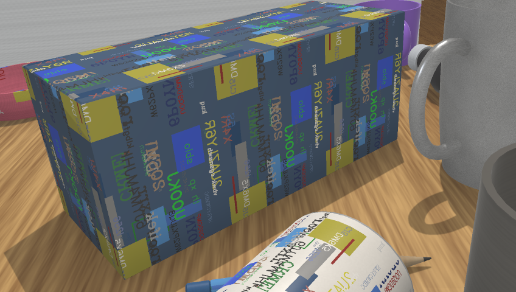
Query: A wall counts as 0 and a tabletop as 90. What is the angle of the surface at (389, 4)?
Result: 2°
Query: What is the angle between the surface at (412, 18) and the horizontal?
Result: 87°
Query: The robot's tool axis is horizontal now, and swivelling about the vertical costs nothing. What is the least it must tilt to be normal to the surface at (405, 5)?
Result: 2°
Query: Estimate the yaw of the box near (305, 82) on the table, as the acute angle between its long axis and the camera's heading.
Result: 53°
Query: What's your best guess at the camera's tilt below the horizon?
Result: 26°
